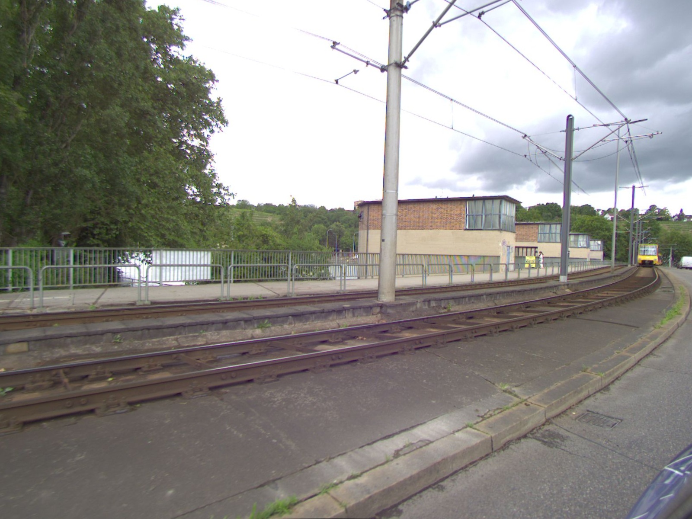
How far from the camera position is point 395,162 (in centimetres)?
978

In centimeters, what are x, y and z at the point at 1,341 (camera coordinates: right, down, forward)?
(-434, 99, 530)

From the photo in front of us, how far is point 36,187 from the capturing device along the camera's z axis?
621 inches

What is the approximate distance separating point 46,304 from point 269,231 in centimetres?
861

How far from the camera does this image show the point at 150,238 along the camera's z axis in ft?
74.8

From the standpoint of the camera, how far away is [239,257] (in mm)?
16572

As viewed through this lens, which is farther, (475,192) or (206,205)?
(475,192)

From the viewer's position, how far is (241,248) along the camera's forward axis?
15631mm

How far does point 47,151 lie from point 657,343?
66.0ft

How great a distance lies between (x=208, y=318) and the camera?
6.99 metres

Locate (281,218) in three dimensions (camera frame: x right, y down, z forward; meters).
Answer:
(-3.01, -1.85, 19.92)

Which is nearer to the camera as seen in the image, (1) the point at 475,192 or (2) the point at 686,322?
(2) the point at 686,322

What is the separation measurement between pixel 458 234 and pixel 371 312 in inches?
1035

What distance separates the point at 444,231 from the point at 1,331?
31363 mm

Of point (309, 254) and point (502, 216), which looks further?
point (502, 216)

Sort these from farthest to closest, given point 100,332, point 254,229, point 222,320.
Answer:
1. point 254,229
2. point 222,320
3. point 100,332

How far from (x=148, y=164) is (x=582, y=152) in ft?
69.9

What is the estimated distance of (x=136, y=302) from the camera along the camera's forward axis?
10.4 m

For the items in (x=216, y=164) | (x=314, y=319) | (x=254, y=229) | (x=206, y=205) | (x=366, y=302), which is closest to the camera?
(x=314, y=319)

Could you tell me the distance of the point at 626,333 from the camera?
25.9 ft

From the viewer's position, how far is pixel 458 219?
33990 mm

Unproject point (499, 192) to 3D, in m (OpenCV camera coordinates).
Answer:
(11.31, -4.74, 32.03)

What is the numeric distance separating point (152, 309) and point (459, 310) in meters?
6.65
